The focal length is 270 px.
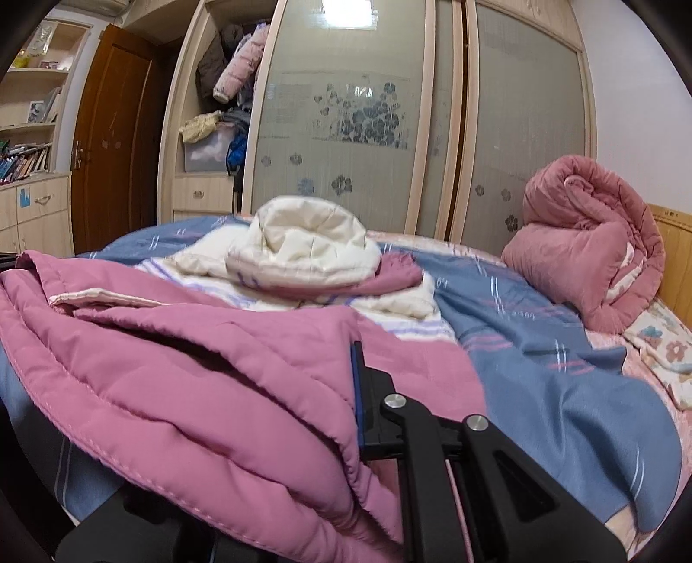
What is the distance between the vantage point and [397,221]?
1.16 m

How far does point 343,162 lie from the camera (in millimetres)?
1092

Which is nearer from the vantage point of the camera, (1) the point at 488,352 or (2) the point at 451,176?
(1) the point at 488,352

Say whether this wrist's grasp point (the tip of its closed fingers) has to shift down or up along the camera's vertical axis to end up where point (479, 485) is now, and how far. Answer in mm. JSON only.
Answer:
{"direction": "down", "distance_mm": 18}

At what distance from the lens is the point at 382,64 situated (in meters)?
0.90

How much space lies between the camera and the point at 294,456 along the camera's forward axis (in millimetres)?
70

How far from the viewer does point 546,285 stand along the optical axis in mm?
622

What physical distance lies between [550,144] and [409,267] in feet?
4.17

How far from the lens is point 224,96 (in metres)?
1.00

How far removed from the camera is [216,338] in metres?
0.09

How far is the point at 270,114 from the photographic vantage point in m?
1.03

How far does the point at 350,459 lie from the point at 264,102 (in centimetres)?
136.1

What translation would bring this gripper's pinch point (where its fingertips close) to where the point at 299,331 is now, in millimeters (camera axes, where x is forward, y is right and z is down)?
(-18, -20, -15)

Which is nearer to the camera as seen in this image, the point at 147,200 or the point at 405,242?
the point at 405,242

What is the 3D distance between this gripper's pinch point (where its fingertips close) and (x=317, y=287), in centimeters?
23.8

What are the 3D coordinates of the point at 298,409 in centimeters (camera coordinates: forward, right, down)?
(8.0, -1.4, 4.1)

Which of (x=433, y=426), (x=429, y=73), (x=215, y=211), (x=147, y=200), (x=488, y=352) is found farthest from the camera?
(x=147, y=200)

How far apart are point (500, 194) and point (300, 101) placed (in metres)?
1.02

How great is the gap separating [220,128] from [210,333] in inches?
57.35

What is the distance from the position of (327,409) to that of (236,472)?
37 mm

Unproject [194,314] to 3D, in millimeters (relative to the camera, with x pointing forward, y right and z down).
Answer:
(103, -65, 14)

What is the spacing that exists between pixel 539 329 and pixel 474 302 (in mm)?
154

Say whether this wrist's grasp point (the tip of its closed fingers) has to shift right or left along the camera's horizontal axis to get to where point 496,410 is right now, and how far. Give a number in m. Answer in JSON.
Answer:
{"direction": "right", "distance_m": 0.152}

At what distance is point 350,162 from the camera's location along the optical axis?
1.09 metres

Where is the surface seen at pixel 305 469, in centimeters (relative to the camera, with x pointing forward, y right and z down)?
(6.8, -1.2, 5.9)

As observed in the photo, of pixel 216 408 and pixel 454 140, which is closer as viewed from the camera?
pixel 216 408

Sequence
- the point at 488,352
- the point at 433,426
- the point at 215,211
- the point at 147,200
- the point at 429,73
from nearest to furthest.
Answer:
the point at 433,426
the point at 488,352
the point at 429,73
the point at 215,211
the point at 147,200
